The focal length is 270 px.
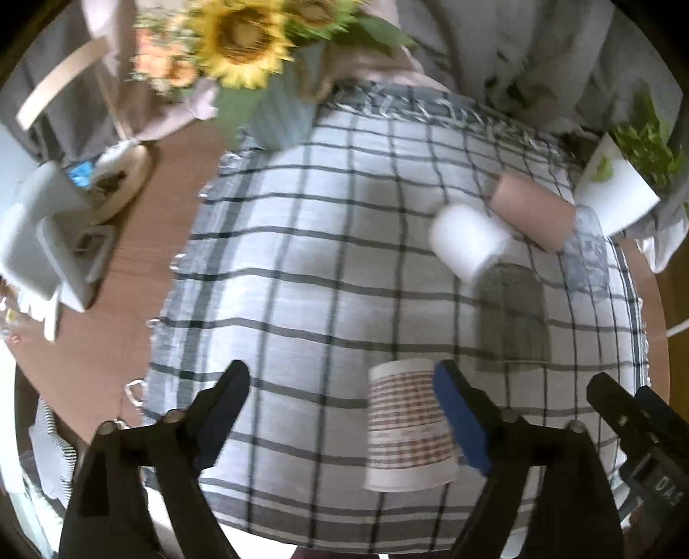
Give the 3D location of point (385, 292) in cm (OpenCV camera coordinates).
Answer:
(4.2, 0.1, 25.3)

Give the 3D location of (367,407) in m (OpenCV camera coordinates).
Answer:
(0.023, 0.100, 0.213)

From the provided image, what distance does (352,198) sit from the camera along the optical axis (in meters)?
0.30

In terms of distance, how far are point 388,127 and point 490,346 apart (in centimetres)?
34.8

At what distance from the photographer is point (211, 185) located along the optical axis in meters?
0.32

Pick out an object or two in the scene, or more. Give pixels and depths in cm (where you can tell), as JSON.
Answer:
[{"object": "checked cloth", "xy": [302, 258], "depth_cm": 26.6}, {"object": "dish", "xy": [121, 172]}, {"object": "sunflower vase", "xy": [280, 108], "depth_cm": 26.4}, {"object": "patterned paper cup", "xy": [409, 426], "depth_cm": 15.5}]

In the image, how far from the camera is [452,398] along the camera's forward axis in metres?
0.09

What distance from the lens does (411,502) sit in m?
0.18

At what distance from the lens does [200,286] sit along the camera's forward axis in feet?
0.84

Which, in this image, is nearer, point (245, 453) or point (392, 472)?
point (392, 472)

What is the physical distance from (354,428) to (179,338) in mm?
195

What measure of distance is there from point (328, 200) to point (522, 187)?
235 millimetres

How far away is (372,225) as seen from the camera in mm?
282

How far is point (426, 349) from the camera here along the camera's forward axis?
23.2 cm

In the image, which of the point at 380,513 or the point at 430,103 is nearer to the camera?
the point at 380,513

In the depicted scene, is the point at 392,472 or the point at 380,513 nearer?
the point at 392,472

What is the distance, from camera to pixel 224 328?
24.0 cm
